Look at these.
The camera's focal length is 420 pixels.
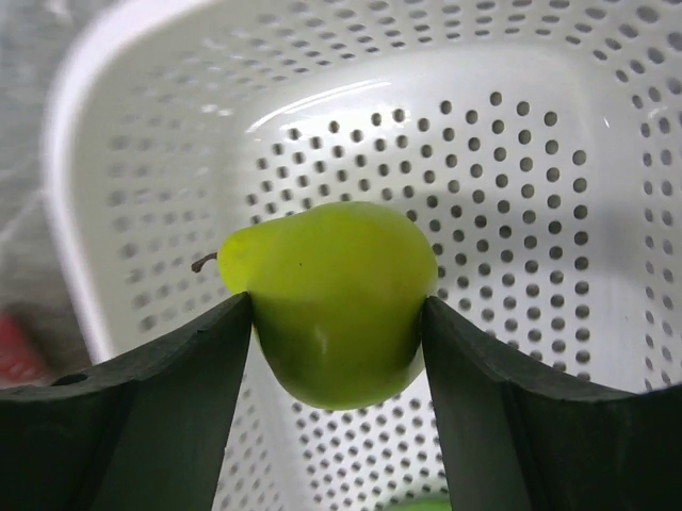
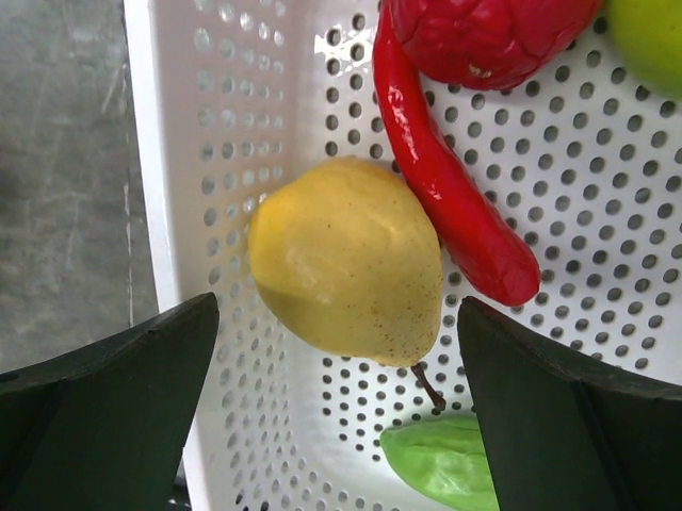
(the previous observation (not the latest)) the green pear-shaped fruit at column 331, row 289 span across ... 66 mm
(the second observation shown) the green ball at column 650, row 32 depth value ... 123 mm
